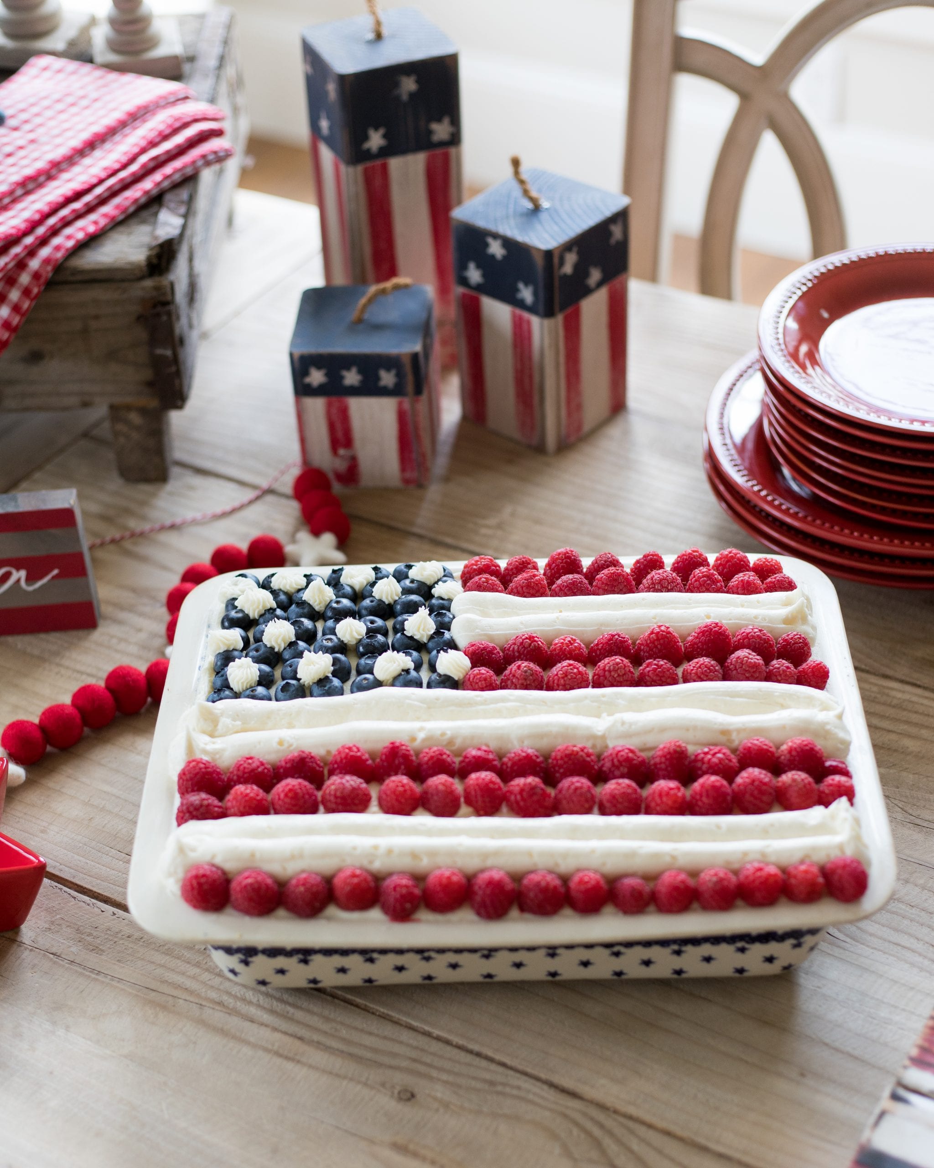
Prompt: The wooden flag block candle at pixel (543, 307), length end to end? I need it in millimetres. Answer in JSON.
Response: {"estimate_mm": 170}

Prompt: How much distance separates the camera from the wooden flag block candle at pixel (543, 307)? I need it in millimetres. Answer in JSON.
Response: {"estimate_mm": 1105}

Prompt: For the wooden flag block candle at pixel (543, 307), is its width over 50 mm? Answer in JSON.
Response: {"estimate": true}

